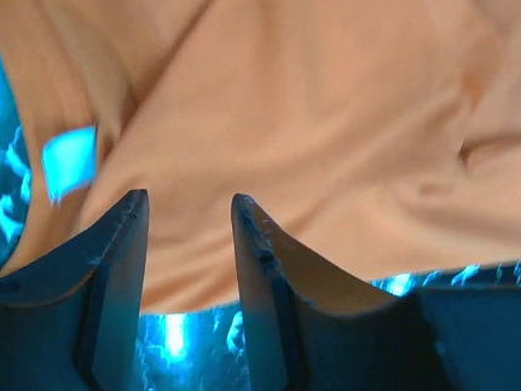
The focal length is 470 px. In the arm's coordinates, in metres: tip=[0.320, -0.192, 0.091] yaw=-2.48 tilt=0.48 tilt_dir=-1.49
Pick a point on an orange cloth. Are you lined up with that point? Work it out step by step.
Orange cloth: at (352, 68)
Where the gripper would land: (152, 123)
Error right in the image ≈ 0.102 m
Error up in the image ≈ 0.013 m
Image right, in the arm's axes = (cos(yaw), sin(yaw)) = (cos(-2.48), sin(-2.48)) = (-0.789, -0.614)
Image up, in the arm's axes = (-sin(yaw), cos(yaw)) = (0.614, -0.789)
Move = error right × image right + error up × image up = 0.102 × (-0.789, -0.614) + 0.013 × (0.614, -0.789) = (-0.072, -0.073) m
Goal = tip + move = (0.320, -0.192) + (-0.072, -0.073) = (0.248, -0.265) m
Distance to move = √((-0.072)² + (-0.073)²) = 0.103 m
Lined up (within 0.02 m)? 0.103 ≥ 0.02, so no
